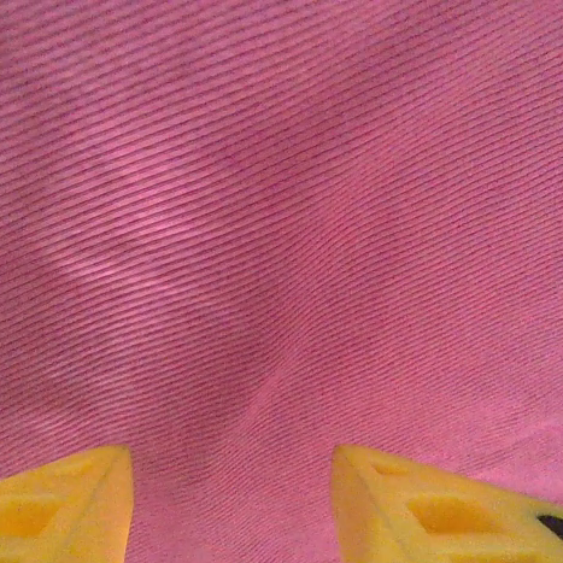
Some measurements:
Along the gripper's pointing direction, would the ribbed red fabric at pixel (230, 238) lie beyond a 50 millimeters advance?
No
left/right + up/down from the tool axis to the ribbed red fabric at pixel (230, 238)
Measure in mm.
Correction is 0 millimeters left and 41 millimeters up.
